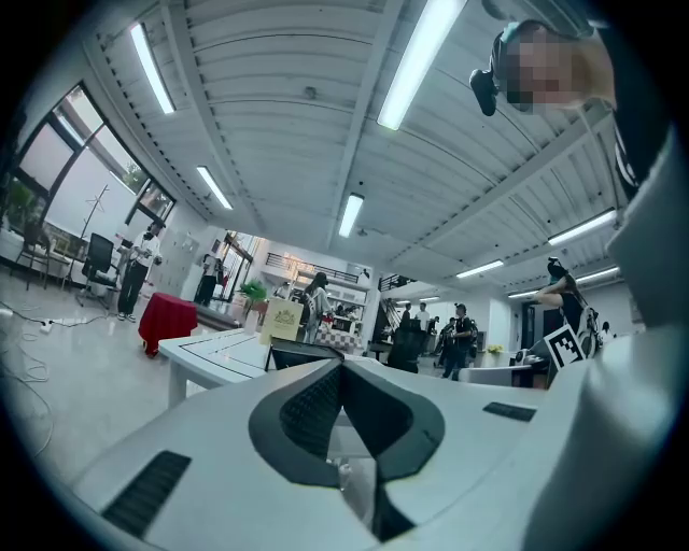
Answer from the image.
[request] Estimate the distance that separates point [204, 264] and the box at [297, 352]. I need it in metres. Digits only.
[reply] 5.21
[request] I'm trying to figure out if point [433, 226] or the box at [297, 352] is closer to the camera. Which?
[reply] box at [297, 352]
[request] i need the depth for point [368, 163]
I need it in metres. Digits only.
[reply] 1.91
